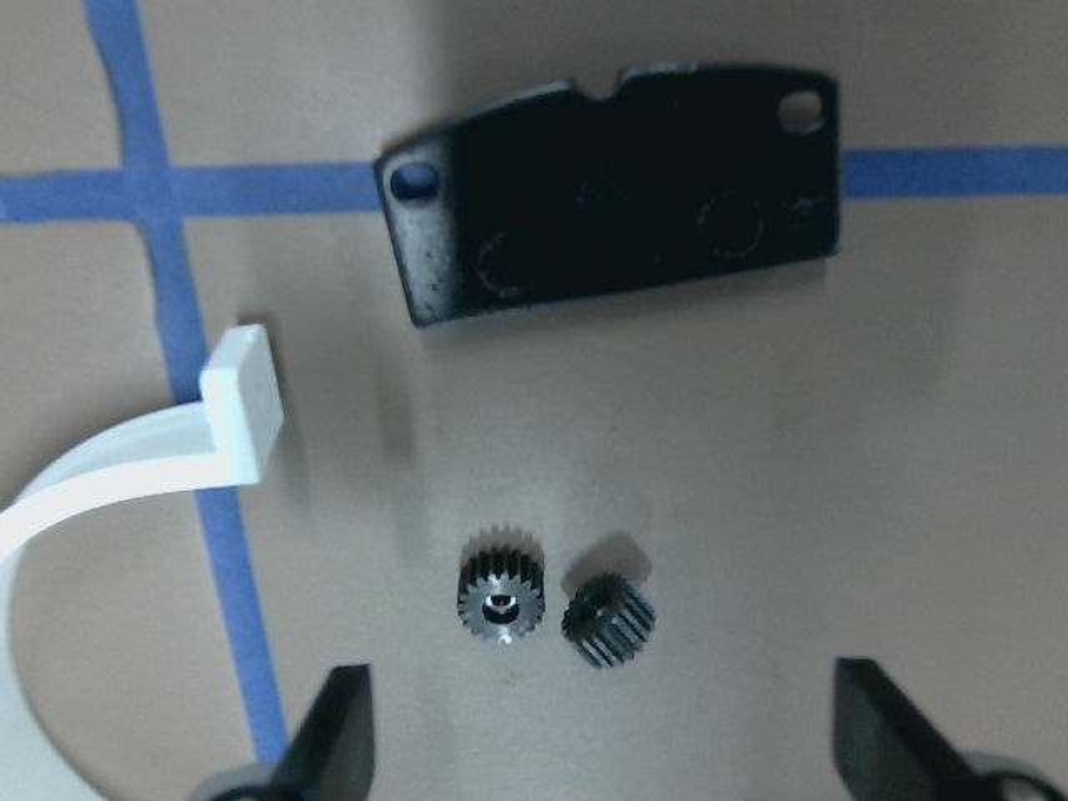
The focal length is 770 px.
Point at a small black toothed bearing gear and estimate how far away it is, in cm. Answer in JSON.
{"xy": [609, 618], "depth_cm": 19.1}
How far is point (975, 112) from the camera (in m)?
0.157
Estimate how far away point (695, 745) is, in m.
0.223
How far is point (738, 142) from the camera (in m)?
0.148
